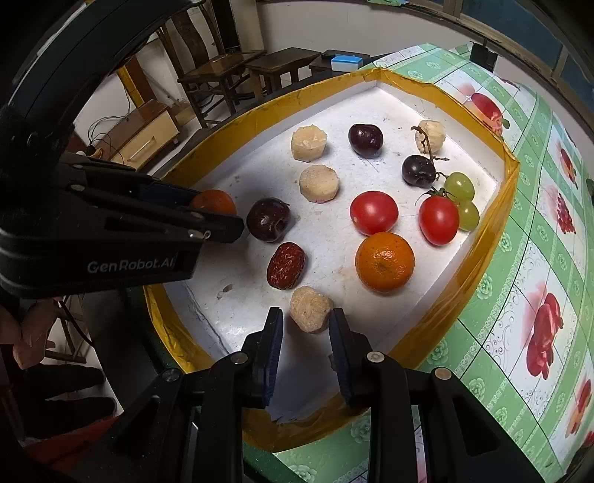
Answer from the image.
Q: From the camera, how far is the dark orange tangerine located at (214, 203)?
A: 5.7 in
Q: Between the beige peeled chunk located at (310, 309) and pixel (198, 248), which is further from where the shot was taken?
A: the beige peeled chunk located at (310, 309)
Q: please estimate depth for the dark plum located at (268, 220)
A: 5.5 in
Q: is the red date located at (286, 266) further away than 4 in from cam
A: yes
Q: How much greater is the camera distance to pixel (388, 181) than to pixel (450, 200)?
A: 1.5 in
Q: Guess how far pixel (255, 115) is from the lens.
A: 6.2 in
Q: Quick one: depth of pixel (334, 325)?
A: 4.2 in
